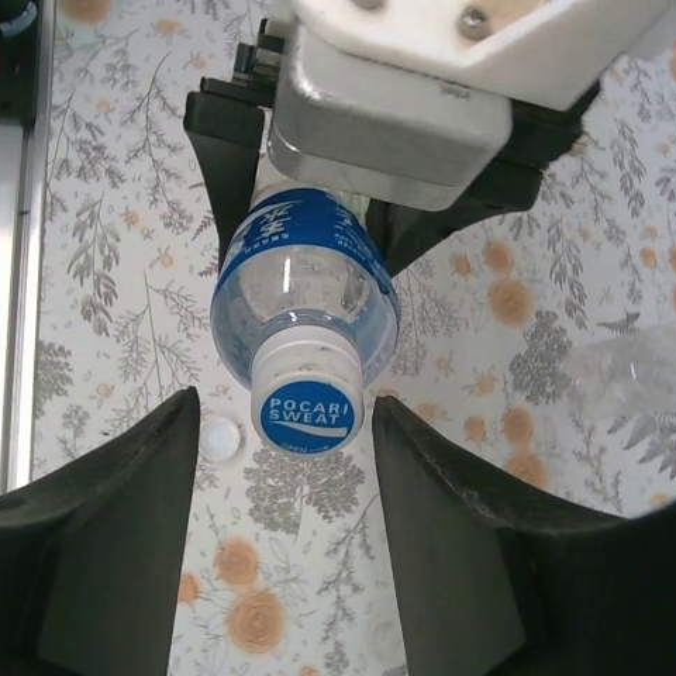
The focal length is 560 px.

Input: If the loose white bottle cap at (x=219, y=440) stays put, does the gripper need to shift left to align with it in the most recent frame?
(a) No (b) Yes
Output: (b) Yes
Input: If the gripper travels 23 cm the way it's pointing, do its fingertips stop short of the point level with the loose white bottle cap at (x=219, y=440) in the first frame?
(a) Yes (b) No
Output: (b) No
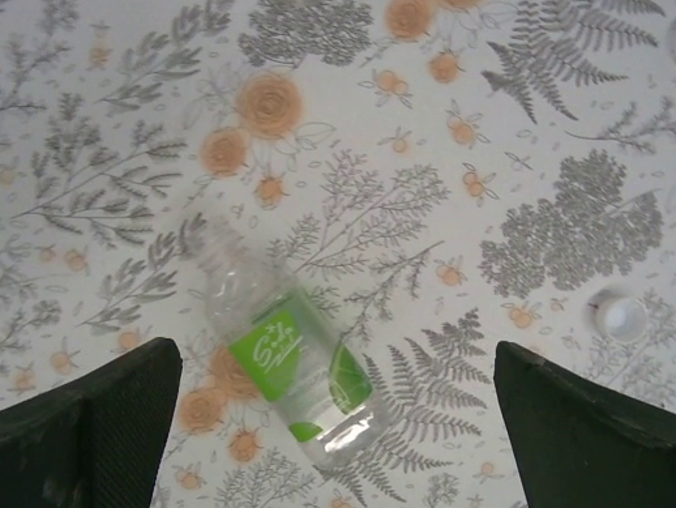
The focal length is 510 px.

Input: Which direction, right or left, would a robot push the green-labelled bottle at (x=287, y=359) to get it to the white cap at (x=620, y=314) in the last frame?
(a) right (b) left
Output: (a) right
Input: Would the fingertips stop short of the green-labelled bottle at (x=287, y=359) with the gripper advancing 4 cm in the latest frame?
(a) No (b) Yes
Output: (b) Yes
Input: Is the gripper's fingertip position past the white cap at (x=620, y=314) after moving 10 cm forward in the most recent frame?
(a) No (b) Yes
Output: (a) No
